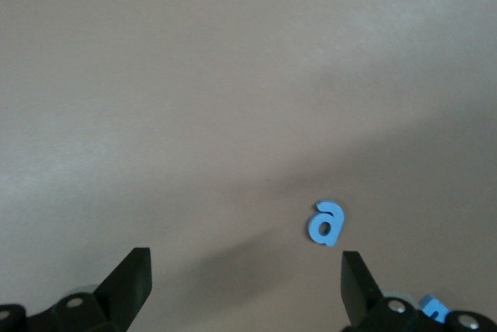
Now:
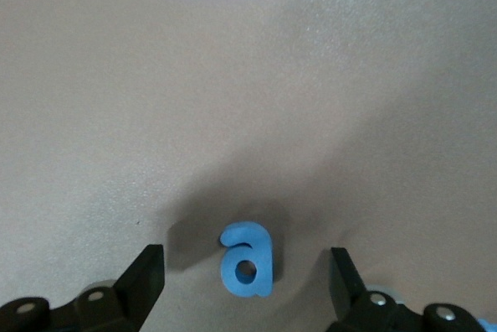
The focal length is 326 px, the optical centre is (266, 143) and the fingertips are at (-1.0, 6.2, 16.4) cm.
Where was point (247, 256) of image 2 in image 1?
[328, 220]
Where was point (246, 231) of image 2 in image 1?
[332, 206]
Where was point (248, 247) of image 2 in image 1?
[331, 215]
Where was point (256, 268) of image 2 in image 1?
[330, 228]
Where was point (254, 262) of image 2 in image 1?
[331, 225]
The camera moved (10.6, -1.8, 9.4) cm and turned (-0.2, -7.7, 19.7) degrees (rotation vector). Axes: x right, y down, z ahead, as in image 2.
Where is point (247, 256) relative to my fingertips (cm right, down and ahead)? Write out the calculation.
In image 1: (328, 220)
Lens distortion: small
Corrected for the turn = (328, 220) rotated by (0.2, 7.7, -19.7) degrees = (397, 188)
Disparity in x = 397 - 247 = 150 px
Pixels from centre = 397 - 266 = 131 px
Depth = (focal length * move right - pixels from centre * move ahead) / disparity = (326 * 10.6 - 131 * 9.4) / 150 = (3455.6 - 1231.4) / 150 = 2224.2 / 150 = 14.8 cm
Right of the camera = (x - centre x) * depth / focal length = (247 - 266) * 14.8 / 326 = -0.9 cm
Down from the camera = (y - centre y) * depth / focal length = (256 - 143) * 14.8 / 326 = 5.1 cm
From the fingertips = (right, down, depth) - fingertips = (-0.9, 5.1, 14.8) - (-1.0, 6.2, 16.4) = (0.1, -1.1, -1.6) cm
Is that point where the fingertips would close? maybe
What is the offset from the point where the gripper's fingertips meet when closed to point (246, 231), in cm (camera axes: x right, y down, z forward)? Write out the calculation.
In image 1: (332, 206)
Lens distortion: small
Corrected for the turn = (332, 206) rotated by (0.2, 7.7, -19.7) degrees = (397, 173)
Disparity in x = 397 - 246 = 151 px
Pixels from centre = 397 - 266 = 131 px
Depth = (focal length * move right - pixels from centre * move ahead) / disparity = (326 * 10.6 - 131 * 9.4) / 151 = (3455.6 - 1231.4) / 151 = 2224.2 / 151 = 14.7 cm
Right of the camera = (x - centre x) * depth / focal length = (246 - 266) * 14.7 / 326 = -0.9 cm
Down from the camera = (y - centre y) * depth / focal length = (231 - 143) * 14.7 / 326 = 4.0 cm
From the fingertips = (right, down, depth) - fingertips = (-0.9, 4.0, 14.7) - (-1.0, 6.2, 16.4) = (0.1, -2.2, -1.7) cm
Is that point where the fingertips would close? no
